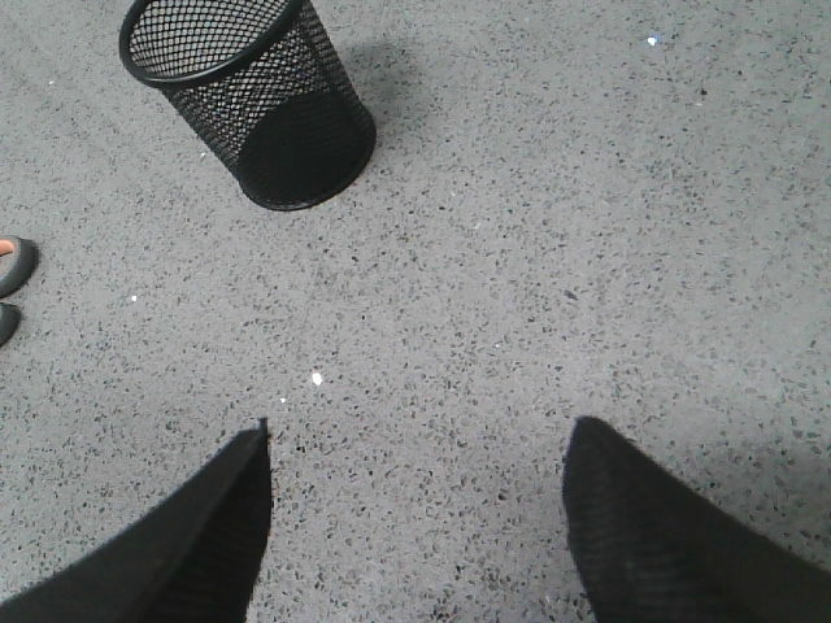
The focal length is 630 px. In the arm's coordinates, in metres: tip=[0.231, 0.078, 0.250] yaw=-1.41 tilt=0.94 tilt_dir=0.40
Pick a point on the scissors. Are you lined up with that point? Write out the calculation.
Scissors: at (24, 252)
Going straight down, the gripper lands at: (544, 570)
Offset right in the image ≈ -0.275 m
Offset up in the image ≈ 0.190 m
Image right, in the arm's axes = (cos(yaw), sin(yaw)) = (cos(-1.41), sin(-1.41)) = (0.160, -0.987)
Image up, in the arm's axes = (-sin(yaw), cos(yaw)) = (0.987, 0.160)
Move = offset right * image right + offset up * image up = -0.275 * (0.160, -0.987) + 0.190 * (0.987, 0.160) = (0.144, 0.302) m
New position = tip + move = (0.231, 0.078) + (0.144, 0.302) = (0.375, 0.380) m
Length of the move = sqrt(0.144^2 + 0.302^2) = 0.335 m
Lined up (within 0.02 m)? 0.335 >= 0.02, so no
